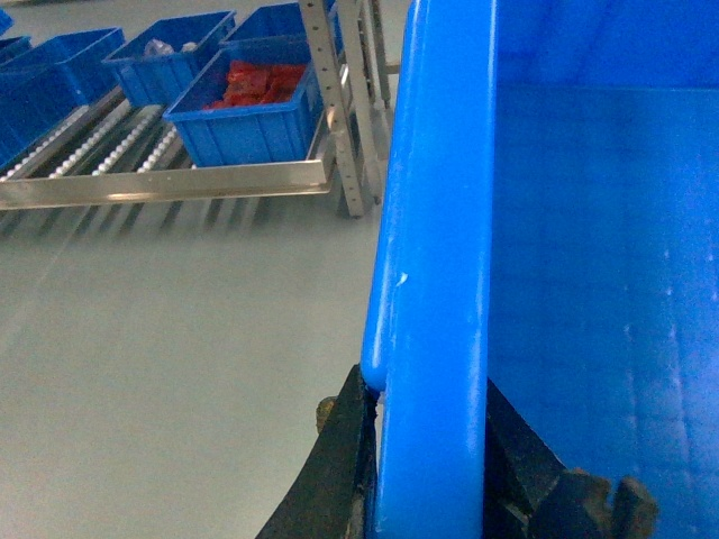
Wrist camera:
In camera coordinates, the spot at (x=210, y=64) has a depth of 134.8 centimeters.
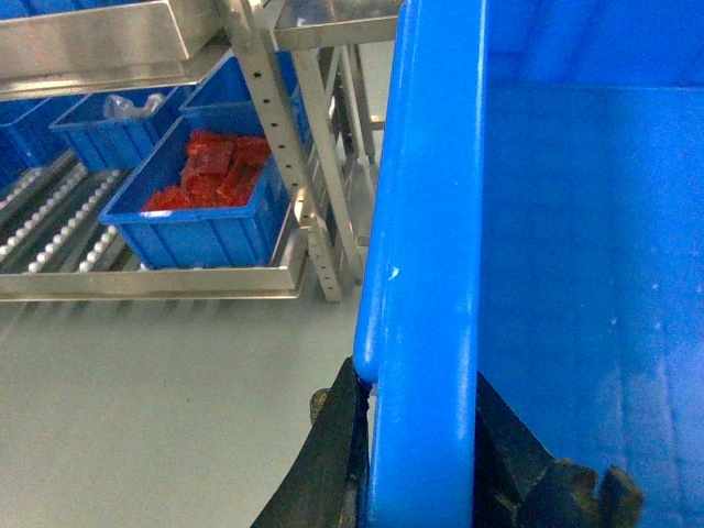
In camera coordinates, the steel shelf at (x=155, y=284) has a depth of 99.4 centimeters.
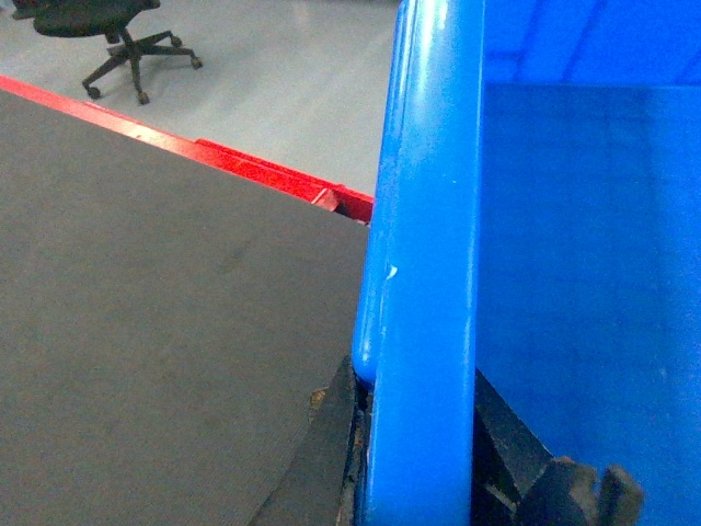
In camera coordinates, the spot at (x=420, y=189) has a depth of 7.6 centimeters.
